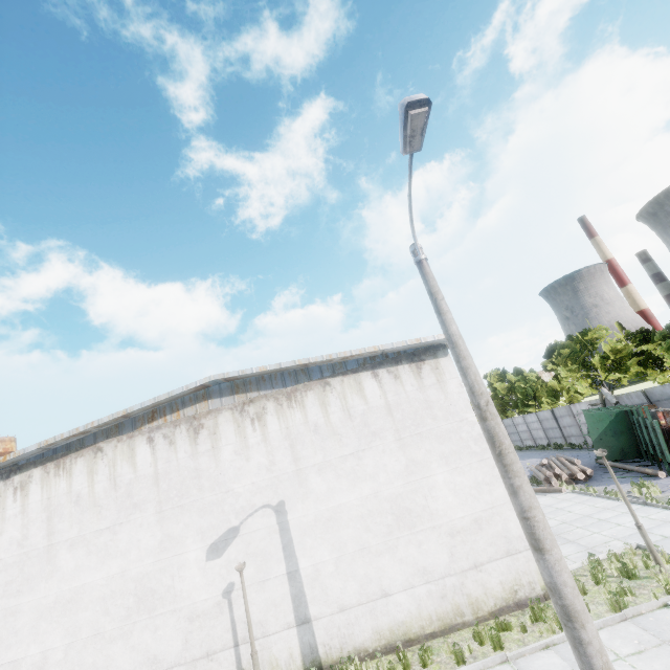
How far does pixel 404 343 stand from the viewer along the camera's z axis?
11562mm

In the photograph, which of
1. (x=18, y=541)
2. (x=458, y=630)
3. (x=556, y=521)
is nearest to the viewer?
(x=458, y=630)

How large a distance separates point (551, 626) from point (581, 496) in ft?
39.0

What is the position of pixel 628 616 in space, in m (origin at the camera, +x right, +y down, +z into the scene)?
(6.93, 6.64, 7.91)

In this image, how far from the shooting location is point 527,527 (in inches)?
210

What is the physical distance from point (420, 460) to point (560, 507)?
11273mm

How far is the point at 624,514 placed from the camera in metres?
13.6

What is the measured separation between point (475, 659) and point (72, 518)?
12.2 metres

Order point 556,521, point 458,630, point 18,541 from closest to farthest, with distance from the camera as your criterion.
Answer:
point 458,630
point 18,541
point 556,521

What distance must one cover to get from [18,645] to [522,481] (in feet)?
47.3

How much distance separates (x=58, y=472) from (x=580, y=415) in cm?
3707

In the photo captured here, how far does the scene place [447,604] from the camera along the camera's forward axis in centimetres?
956

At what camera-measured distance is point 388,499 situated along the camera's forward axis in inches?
414

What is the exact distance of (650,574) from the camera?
30.5 ft

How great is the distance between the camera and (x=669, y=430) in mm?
16578

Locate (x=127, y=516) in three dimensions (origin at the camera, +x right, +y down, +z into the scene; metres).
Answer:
(-6.60, 5.76, 10.63)

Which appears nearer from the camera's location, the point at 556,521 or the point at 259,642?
the point at 259,642

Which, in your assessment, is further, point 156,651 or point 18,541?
point 18,541

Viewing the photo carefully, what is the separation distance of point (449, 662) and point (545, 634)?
7.97 ft

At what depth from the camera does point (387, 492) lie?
10.6 metres

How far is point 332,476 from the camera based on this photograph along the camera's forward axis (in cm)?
1080

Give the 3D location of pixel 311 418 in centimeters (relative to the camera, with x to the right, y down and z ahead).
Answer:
(-80, 284, 1144)

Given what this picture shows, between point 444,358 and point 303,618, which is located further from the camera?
point 444,358
